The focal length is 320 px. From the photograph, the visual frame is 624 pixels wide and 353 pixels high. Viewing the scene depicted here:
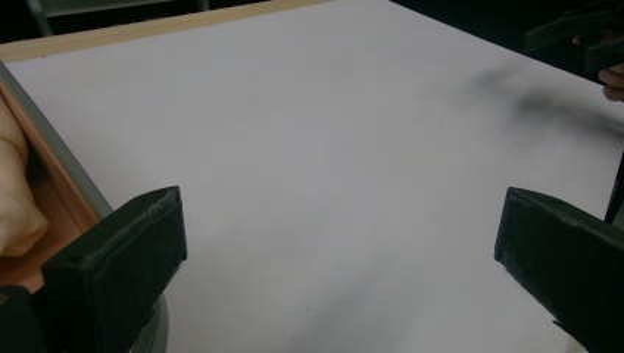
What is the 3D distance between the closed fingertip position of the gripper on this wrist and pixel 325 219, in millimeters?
128

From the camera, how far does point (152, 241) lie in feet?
0.234

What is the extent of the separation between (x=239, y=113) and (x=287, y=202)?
4.70 inches

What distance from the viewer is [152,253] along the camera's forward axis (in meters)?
0.071

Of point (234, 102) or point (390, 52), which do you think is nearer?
point (234, 102)

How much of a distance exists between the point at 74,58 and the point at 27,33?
162.0cm

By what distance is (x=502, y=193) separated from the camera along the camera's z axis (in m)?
0.291

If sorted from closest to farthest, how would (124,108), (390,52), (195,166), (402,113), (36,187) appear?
(36,187) → (195,166) → (124,108) → (402,113) → (390,52)

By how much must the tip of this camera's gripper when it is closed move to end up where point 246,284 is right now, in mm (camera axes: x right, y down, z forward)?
(-50, 58, 81)

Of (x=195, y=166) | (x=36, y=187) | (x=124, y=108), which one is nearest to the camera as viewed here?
(x=36, y=187)

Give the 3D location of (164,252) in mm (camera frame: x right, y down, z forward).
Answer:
(-35, 18, 76)

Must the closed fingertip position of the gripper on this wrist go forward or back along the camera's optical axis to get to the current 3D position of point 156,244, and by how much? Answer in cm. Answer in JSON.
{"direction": "back", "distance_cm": 4.1}

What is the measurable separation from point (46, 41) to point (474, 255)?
53.1 centimetres

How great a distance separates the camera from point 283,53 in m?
0.420

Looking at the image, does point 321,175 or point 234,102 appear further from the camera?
point 234,102

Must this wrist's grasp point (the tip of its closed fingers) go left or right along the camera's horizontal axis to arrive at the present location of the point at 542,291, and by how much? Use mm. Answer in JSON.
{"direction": "right", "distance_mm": 44}

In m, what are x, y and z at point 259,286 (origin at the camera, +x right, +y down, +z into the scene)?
(-0.032, 0.067, 0.195)

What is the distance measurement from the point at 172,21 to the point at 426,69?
0.388 m

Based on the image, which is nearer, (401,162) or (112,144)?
(112,144)

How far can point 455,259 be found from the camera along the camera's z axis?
0.231m

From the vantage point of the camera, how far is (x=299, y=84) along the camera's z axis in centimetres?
37.1

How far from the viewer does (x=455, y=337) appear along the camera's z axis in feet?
0.627

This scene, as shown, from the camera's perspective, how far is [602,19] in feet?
1.143

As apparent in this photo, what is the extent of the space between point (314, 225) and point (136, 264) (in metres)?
0.173

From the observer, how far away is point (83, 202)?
0.126 metres

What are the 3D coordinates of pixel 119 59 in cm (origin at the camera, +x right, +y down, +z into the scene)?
(-21.3, -13.0, 35.1)

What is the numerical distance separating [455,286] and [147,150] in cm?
25.5
